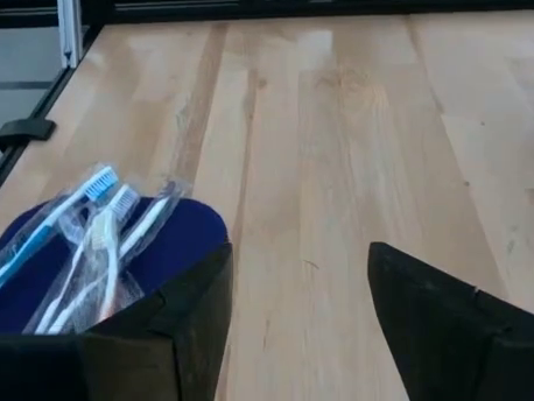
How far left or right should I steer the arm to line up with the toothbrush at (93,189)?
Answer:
left 14.6 cm
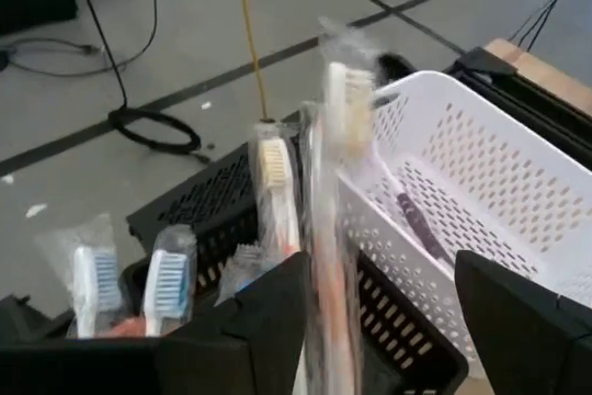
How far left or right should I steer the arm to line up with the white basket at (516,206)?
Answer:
right 12.8 cm
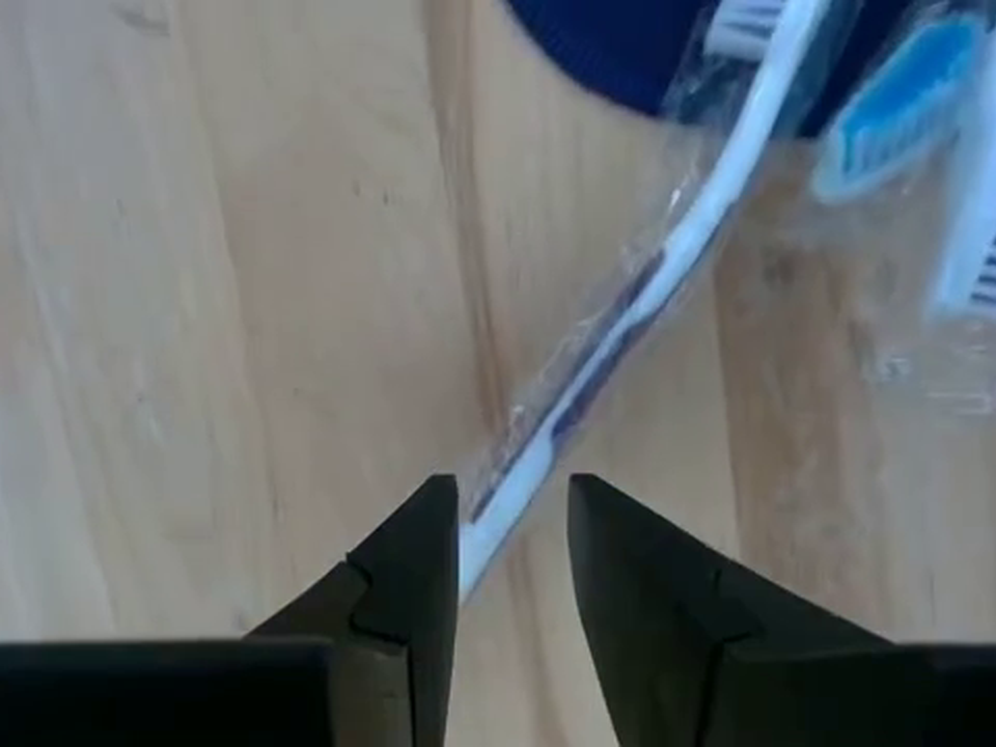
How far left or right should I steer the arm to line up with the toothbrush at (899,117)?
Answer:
right 6.4 cm
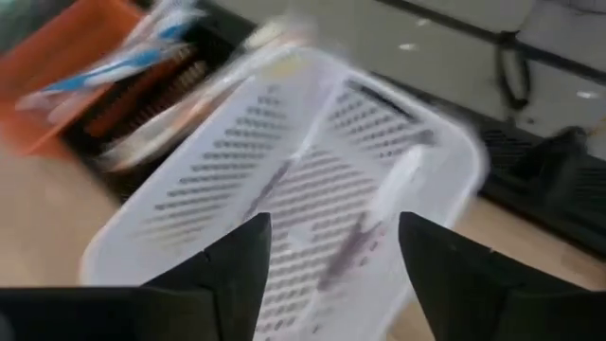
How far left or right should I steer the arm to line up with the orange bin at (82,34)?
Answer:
left 23.5 cm
